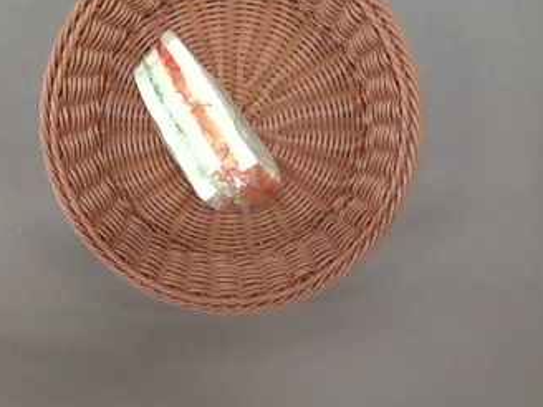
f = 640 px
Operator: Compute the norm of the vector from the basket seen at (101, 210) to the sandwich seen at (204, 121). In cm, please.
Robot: 13.5
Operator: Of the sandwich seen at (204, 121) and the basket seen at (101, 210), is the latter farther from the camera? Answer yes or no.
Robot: yes
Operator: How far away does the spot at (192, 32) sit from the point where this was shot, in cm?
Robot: 52.8
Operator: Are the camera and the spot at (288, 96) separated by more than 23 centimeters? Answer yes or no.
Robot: yes
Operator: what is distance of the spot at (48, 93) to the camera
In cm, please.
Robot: 49.1
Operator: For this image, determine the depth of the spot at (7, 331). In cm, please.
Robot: 58.4
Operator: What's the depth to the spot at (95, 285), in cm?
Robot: 57.8
